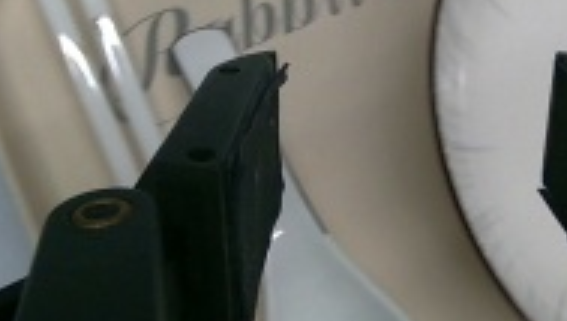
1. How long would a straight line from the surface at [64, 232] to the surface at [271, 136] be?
3.7 centimeters
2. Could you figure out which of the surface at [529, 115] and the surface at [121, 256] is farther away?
The surface at [529, 115]
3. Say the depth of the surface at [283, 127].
18.8 centimeters
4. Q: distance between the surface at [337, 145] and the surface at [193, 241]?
11.2 centimeters
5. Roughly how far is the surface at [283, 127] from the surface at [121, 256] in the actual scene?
12.2 centimeters
